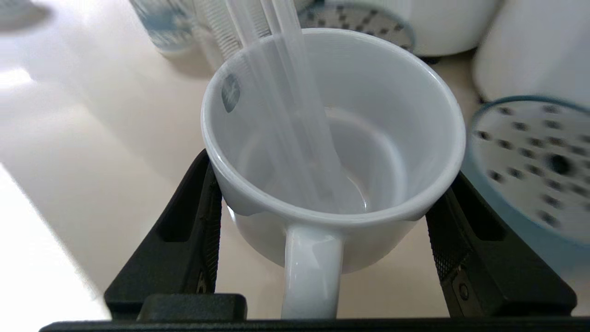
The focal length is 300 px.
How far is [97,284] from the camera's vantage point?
210 mm

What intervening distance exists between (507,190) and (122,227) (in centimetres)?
27.9

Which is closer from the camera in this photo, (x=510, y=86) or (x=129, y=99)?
(x=510, y=86)

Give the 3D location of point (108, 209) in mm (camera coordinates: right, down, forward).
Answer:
(-155, 36, 246)

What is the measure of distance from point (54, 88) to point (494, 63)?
0.464 meters

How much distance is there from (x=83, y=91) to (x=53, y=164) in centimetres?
10.6

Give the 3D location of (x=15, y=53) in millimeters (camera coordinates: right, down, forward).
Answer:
(-365, -146, 390)

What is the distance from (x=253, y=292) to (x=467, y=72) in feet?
1.042

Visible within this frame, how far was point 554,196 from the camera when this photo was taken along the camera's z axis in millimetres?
190

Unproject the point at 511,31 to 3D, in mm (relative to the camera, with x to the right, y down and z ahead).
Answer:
(175, -109, 242)

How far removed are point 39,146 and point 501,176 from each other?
15.68 inches

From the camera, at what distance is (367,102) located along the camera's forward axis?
0.130 meters

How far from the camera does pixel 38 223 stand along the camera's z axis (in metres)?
0.239

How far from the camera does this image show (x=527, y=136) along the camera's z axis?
22.0cm

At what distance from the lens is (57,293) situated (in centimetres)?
20.7

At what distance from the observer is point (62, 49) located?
1.297 feet

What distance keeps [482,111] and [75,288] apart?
330 mm

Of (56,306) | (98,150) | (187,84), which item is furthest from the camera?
(187,84)

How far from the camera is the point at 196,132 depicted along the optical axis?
0.297 metres

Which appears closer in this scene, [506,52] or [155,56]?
[506,52]

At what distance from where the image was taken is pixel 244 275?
0.211 metres

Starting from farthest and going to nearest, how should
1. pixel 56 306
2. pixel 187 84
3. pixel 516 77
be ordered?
1. pixel 187 84
2. pixel 516 77
3. pixel 56 306

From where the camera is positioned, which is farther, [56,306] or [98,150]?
[98,150]
